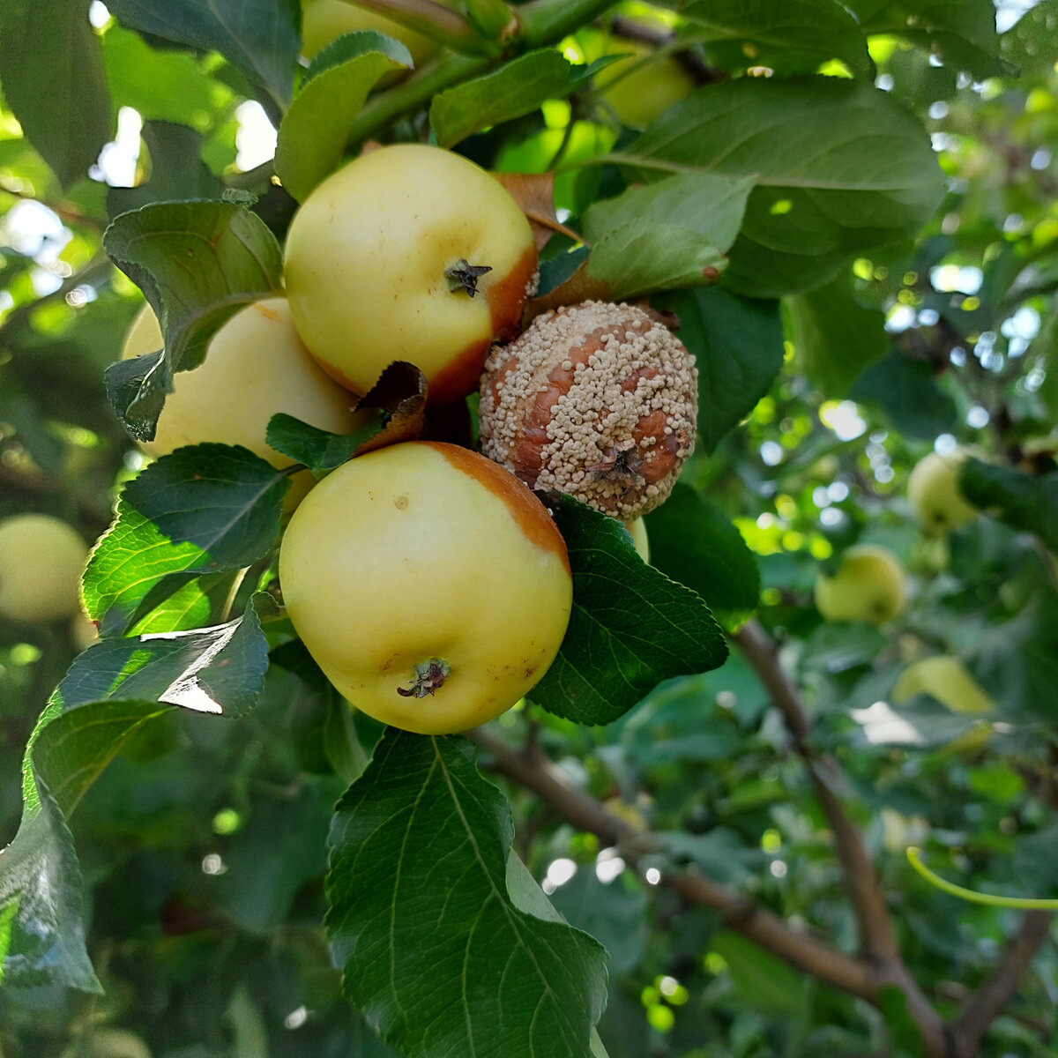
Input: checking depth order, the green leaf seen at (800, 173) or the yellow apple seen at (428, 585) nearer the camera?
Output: yellow apple
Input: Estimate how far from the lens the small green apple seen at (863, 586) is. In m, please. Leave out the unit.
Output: 0.802
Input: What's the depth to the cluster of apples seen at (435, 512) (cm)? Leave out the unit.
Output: 29.5
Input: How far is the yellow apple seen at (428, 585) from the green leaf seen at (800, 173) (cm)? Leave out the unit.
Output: 16.9
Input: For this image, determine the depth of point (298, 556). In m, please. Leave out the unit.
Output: 0.300
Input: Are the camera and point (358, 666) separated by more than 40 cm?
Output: No.
